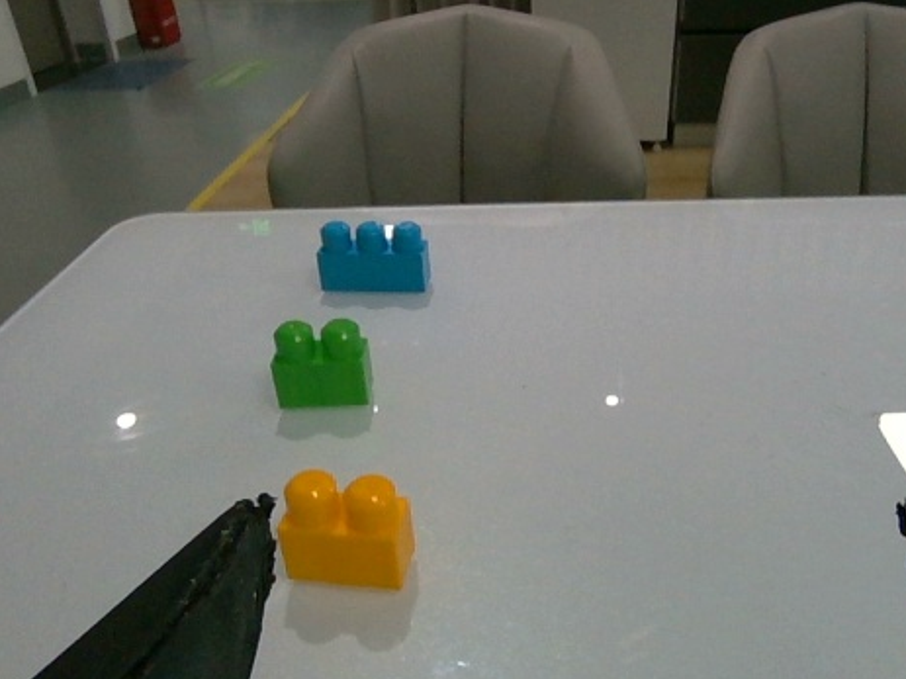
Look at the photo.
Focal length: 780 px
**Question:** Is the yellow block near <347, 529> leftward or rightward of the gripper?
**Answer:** Left.

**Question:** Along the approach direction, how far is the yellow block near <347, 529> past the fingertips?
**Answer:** 0.212m.

